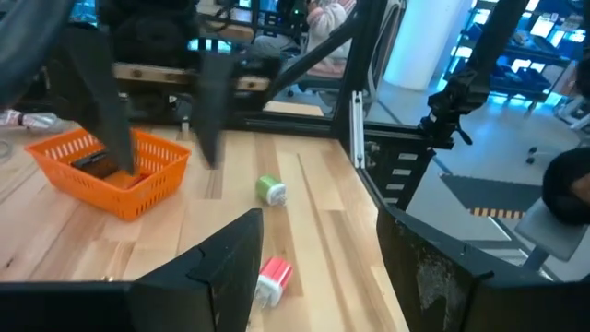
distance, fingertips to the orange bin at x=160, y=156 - 14 in
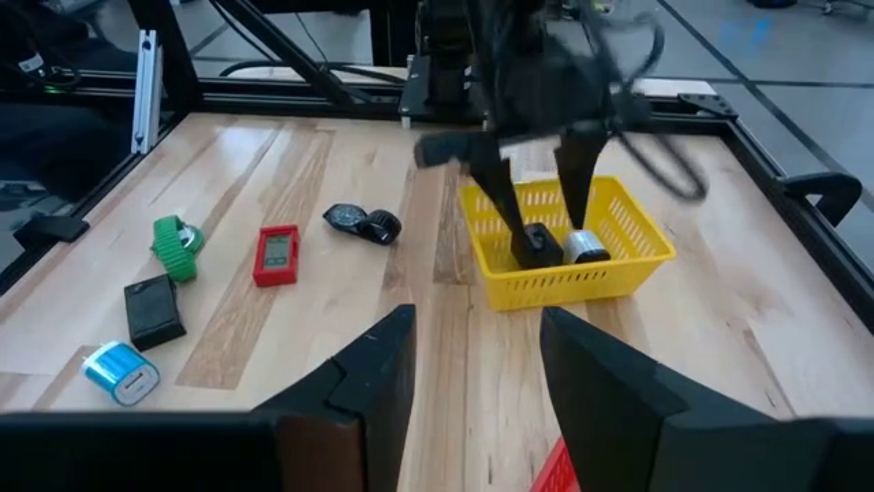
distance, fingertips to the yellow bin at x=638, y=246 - 12 in
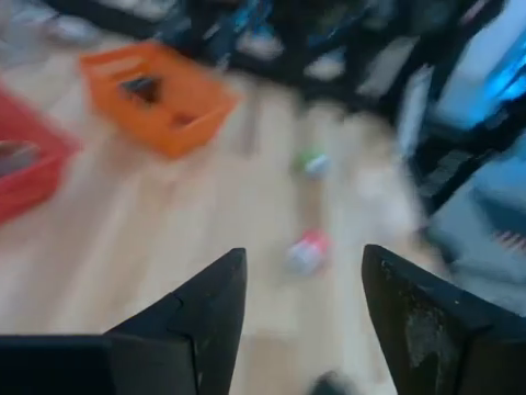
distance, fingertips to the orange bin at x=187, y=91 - 15 in
